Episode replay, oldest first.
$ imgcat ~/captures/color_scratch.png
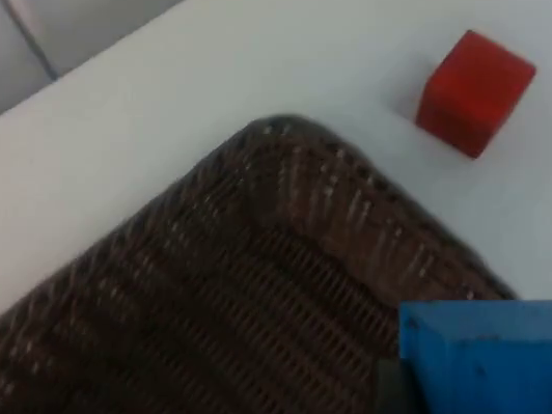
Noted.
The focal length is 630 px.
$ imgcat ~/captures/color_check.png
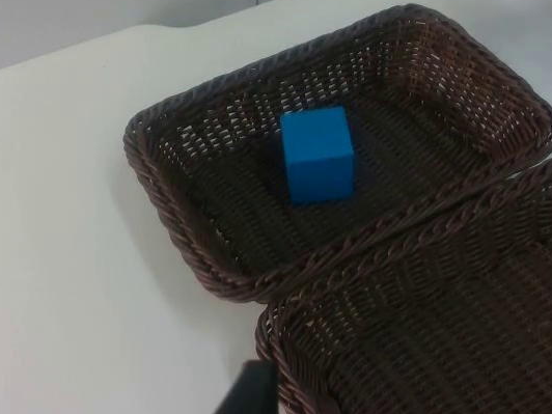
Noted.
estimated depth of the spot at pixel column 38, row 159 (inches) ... 22.3
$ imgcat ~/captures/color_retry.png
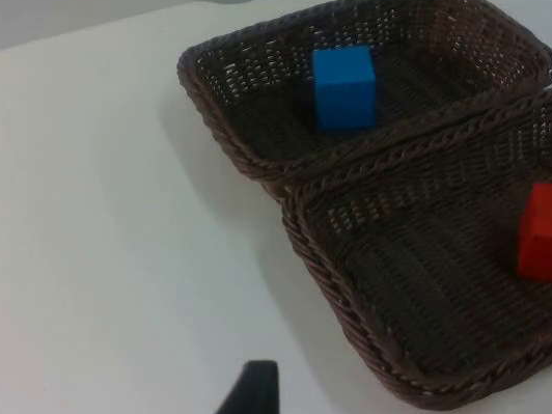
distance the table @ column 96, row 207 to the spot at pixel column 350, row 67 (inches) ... 9.6
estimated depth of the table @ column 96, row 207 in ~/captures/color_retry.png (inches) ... 21.5
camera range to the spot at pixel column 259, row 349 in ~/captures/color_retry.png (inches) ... 17.4
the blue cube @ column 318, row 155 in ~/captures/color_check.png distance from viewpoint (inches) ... 18.1
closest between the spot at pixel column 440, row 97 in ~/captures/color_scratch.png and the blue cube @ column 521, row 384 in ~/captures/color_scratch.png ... blue cube @ column 521, row 384 in ~/captures/color_scratch.png
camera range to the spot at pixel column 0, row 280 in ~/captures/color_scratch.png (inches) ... 15.5
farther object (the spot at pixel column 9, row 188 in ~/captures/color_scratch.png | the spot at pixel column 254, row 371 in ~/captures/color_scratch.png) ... spot at pixel column 9, row 188 in ~/captures/color_scratch.png
